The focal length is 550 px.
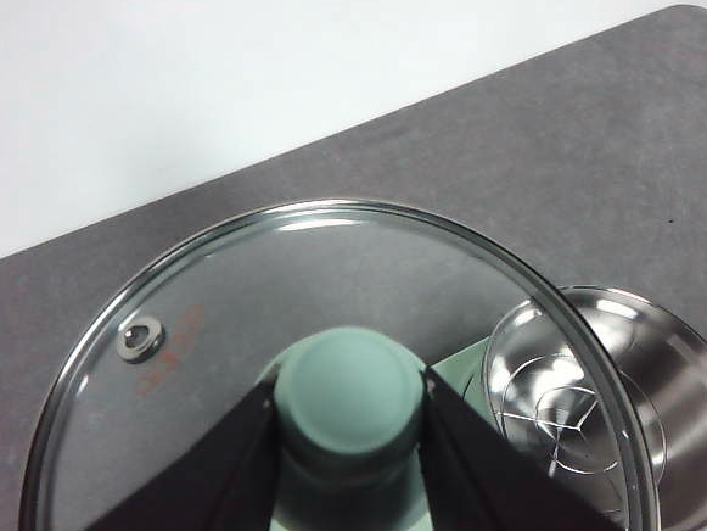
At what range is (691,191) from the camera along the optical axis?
61.3 centimetres

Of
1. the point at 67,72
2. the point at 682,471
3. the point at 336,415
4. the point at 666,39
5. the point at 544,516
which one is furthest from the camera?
the point at 666,39

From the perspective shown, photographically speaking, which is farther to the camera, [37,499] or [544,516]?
[37,499]

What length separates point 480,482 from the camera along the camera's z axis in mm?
78

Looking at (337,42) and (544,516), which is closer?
(544,516)

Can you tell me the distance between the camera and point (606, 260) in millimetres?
561

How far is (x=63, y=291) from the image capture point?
0.53 m

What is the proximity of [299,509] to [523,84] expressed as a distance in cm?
69.4

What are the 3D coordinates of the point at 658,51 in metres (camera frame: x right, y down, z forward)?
(0.413, -0.290, 0.750)

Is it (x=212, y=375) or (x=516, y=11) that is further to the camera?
(x=516, y=11)

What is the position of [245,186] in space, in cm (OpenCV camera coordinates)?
(-11.9, -8.6, 60.3)

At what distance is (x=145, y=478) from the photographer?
0.482 feet

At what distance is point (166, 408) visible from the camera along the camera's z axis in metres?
0.15

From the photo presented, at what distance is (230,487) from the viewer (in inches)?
3.22

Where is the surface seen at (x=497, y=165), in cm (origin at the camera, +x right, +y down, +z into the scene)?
(16.3, -11.4, 62.8)

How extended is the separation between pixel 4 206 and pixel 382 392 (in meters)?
0.52

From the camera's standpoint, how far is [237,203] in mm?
589

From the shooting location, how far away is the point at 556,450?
0.40 metres

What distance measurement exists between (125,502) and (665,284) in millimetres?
578

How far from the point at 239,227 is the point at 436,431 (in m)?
0.10

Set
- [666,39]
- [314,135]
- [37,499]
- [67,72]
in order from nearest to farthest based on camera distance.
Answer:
1. [37,499]
2. [67,72]
3. [314,135]
4. [666,39]

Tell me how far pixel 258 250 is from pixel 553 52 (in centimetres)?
70.2

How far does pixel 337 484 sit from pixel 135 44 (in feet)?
1.47
